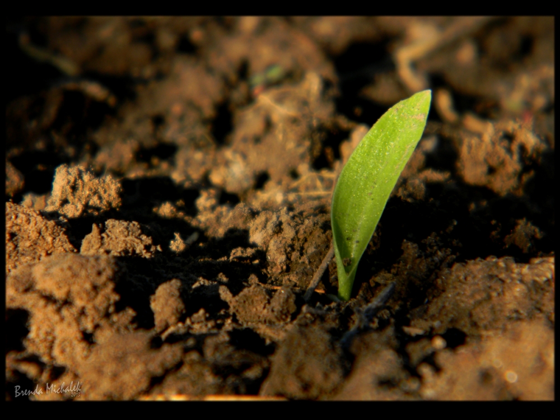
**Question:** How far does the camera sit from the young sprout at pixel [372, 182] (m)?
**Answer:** Looks like 0.095m.

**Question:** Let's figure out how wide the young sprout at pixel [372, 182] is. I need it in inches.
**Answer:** roughly 0.4in

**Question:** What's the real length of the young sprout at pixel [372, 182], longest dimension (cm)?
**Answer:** It measures roughly 4.2cm.

